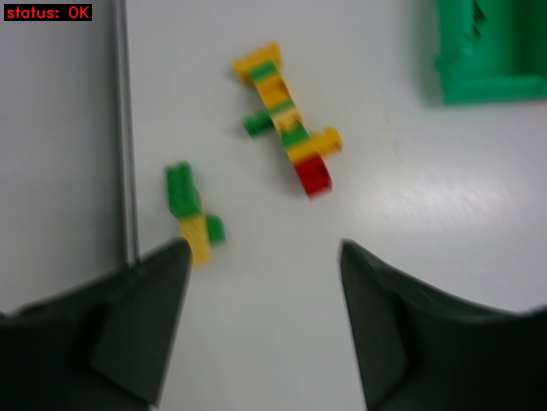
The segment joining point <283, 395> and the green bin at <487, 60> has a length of 505 millimeters.
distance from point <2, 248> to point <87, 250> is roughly 132 millimeters
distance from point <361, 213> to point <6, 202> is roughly 404 millimeters
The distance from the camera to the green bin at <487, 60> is 416 millimeters.
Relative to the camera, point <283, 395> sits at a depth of 441 millimeters.
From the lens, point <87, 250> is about 472 millimeters away.
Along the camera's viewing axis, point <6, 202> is 350 millimeters out.
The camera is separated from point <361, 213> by 432 millimeters.
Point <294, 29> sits 433 millimeters from the camera.
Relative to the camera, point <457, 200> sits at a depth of 424 millimeters.
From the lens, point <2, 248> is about 342 millimeters away.
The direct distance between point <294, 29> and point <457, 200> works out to 305 millimeters.
